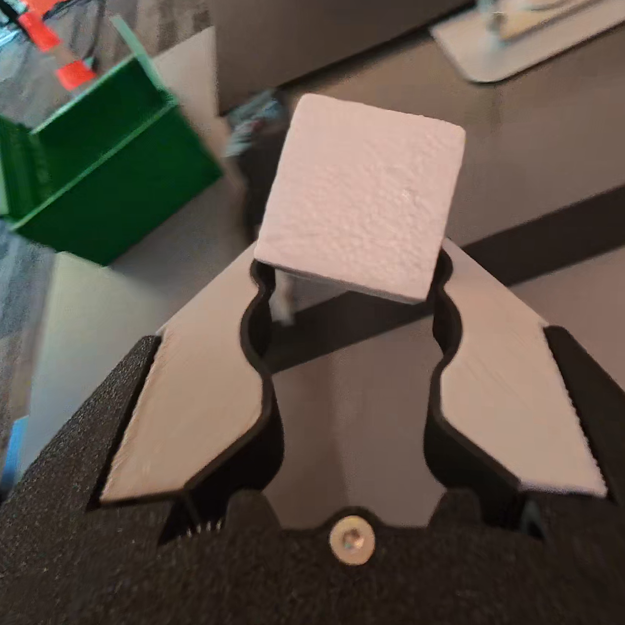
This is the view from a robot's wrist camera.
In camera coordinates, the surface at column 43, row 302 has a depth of 75.5 inches.
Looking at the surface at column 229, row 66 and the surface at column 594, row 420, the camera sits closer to the surface at column 594, row 420.
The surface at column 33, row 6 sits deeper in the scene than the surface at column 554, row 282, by 128.2 inches.
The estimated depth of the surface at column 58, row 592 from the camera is 2.2 inches.
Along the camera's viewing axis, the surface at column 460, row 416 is 2.8 inches out.
